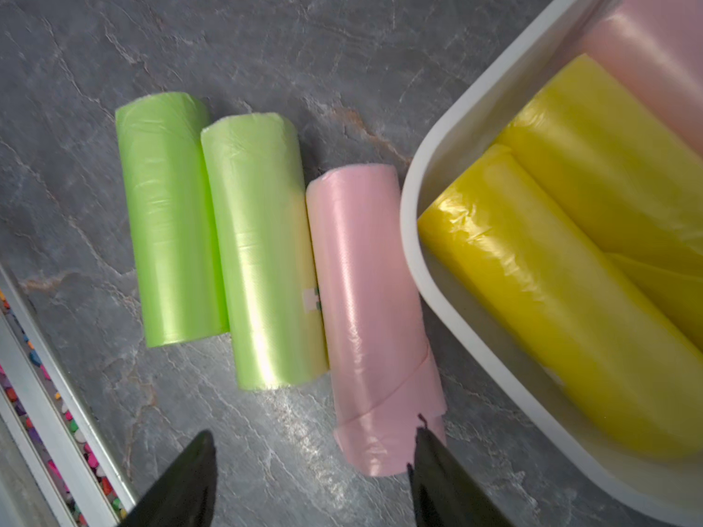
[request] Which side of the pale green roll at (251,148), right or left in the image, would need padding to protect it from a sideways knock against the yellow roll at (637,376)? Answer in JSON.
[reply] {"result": "right"}
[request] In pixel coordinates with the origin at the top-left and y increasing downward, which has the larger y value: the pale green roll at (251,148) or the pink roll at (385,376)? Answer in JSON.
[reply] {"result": "the pink roll"}
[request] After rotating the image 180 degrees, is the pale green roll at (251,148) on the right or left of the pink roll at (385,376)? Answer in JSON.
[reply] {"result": "right"}
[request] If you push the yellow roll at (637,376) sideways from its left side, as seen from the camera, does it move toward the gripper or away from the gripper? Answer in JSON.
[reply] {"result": "away from the gripper"}
